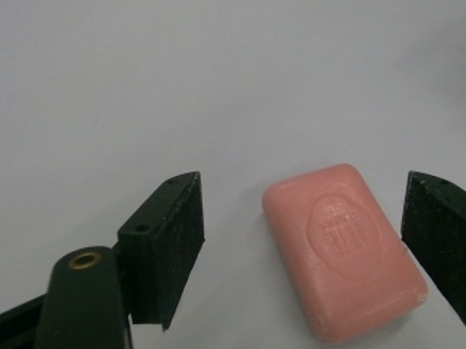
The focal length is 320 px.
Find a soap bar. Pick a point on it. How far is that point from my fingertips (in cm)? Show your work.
Where the fingertips would meet: at (296, 195), depth: about 11.4 cm
Soap bar: at (356, 277), depth: about 13.4 cm
Forward = object depth - fingertip depth = 13.4 - 11.4 = 2.0 cm
Right of the fingertips: about 2.7 cm
Down from the fingertips: about 3.6 cm
Straight-line distance = sqrt(forward^2 + right^2 + down^2) = sqrt(2.0^2 + 2.7^2 + 3.6^2) = 4.9 cm
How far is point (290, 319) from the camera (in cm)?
15.0
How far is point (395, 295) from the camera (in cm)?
13.2
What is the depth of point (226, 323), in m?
0.147
